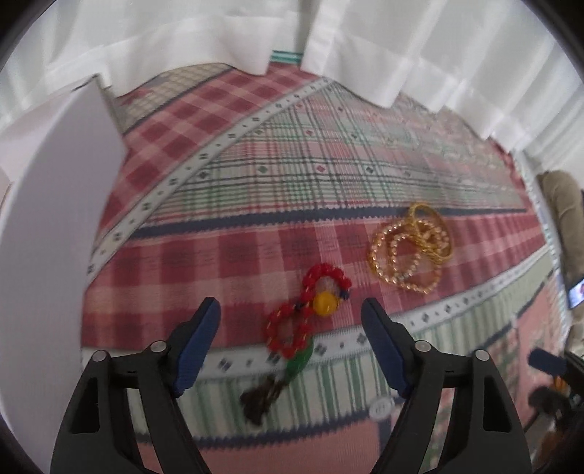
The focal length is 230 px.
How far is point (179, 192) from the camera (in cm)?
17.1
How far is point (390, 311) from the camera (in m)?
0.16
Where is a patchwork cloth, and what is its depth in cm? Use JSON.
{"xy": [327, 167], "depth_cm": 20.5}
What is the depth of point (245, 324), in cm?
14.3
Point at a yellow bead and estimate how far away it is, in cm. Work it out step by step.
Position in the image: (325, 303)
Edge pixels: (316, 314), (332, 294)
Span in pixels = √((332 − 316)² + (314 − 294)²) = 26 px
Actual span ≈ 1.7 cm
Depth = focal length × actual span ÷ span in pixels = 230 × 1.7 ÷ 26 = 15.0 cm
